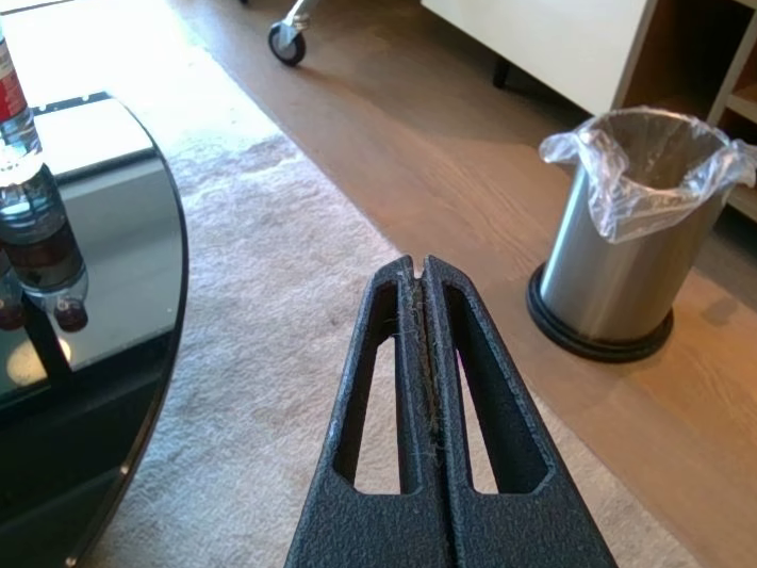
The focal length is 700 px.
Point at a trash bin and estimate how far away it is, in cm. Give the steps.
Pixel: (658, 162)
Endpoints: (550, 338), (676, 114)
Span in the image = √((676 − 550)² + (338 − 114)²) = 257 px
True span ≈ 36.5 cm
Depth = focal length × true span / span in the image = 700 × 36.5 / 257 = 99.4 cm
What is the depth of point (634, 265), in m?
0.937
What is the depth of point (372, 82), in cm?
161.1
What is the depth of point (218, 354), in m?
1.034
